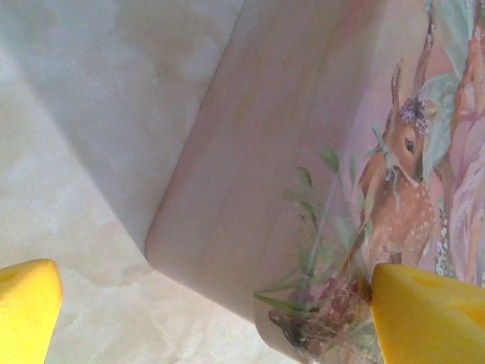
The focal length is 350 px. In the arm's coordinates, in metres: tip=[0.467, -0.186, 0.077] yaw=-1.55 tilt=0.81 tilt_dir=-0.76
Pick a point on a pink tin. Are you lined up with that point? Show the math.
Pink tin: pixel (288, 113)
Spot straight below the gripper: (124, 246)
Gap right in the image: about 0.027 m
Gap up in the image: about 0.047 m
Image right, in the arm's axes = (cos(yaw), sin(yaw)) = (cos(-1.55), sin(-1.55)) = (0.021, -1.000)
Image up, in the arm's axes = (-sin(yaw), cos(yaw)) = (1.000, 0.021)
Move = gap right * image right + gap up * image up = 0.027 * (0.021, -1.000) + 0.047 * (1.000, 0.021) = (0.048, -0.026) m
Goal = tip + move = (0.467, -0.186) + (0.048, -0.026) = (0.515, -0.212) m
Distance to move = sqrt(0.048^2 + (-0.026)^2) = 0.055 m
Lined up (within 0.02 m)? 0.055 >= 0.02, so no
